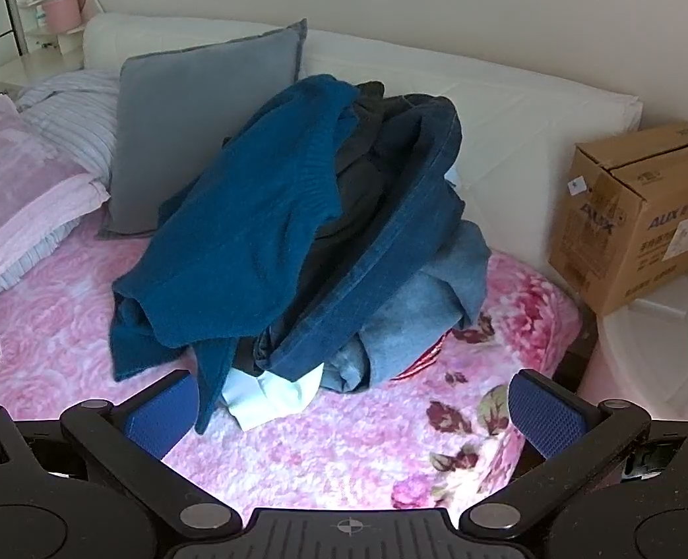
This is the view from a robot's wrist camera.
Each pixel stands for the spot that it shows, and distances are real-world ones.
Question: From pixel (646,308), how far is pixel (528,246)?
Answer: 8.8 inches.

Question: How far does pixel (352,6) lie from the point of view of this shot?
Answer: 35.9 inches.

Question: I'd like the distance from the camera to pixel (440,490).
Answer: 20.8 inches.

